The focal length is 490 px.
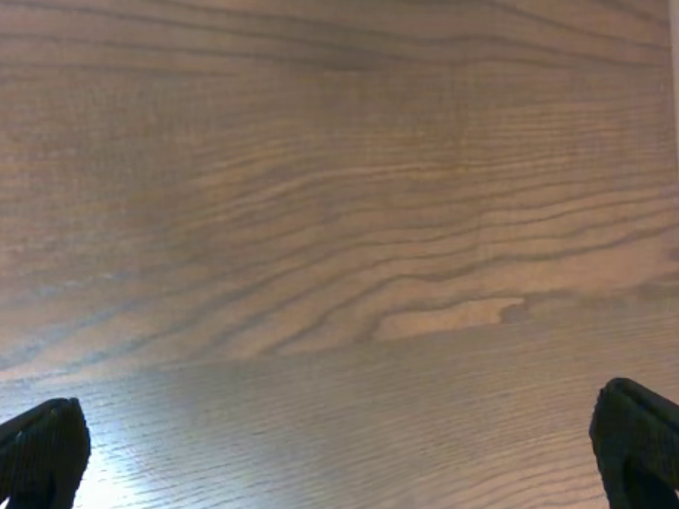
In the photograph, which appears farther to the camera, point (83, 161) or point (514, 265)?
point (514, 265)

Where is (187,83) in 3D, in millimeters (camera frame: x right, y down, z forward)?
(-101, -113, 320)

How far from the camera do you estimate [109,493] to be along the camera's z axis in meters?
0.309

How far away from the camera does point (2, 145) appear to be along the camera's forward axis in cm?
29.2

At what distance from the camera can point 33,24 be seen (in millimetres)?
297

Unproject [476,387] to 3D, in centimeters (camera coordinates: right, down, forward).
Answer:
(10.3, 10.1, 37.5)

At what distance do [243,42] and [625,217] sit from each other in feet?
1.083

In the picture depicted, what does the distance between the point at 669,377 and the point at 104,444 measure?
44.5 cm

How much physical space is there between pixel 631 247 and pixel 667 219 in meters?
0.044

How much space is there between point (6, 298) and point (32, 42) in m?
0.161

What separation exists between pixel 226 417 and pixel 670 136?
42.2 centimetres

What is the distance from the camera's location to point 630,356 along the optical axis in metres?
0.410

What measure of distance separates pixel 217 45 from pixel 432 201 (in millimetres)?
185

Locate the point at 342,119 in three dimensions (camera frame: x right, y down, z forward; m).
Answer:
(0.002, -0.095, 0.346)

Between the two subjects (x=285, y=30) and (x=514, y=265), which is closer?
(x=285, y=30)

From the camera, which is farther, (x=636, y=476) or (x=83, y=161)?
(x=83, y=161)

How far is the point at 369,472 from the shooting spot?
0.353 m

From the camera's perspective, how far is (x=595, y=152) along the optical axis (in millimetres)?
400

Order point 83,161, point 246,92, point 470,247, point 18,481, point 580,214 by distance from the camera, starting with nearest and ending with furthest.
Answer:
point 18,481 < point 83,161 < point 246,92 < point 470,247 < point 580,214

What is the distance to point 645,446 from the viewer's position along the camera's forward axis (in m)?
0.080

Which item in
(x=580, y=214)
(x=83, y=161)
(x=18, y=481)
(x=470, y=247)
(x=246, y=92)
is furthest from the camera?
(x=580, y=214)

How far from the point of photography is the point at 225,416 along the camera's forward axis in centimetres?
32.7

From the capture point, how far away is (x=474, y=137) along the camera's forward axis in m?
0.372
